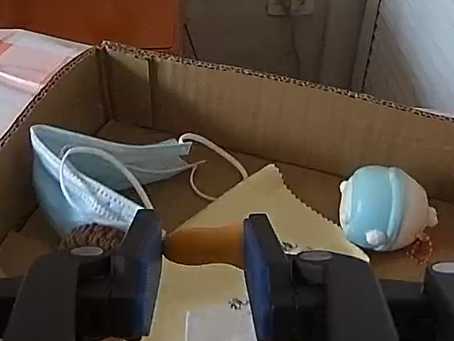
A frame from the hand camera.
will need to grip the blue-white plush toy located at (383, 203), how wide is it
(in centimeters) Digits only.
4.7
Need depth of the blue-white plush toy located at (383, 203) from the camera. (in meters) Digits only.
0.298
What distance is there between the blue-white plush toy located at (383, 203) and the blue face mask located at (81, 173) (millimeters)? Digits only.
156
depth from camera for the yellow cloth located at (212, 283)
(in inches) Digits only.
11.7
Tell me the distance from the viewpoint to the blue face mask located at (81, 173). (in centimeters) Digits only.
30.5
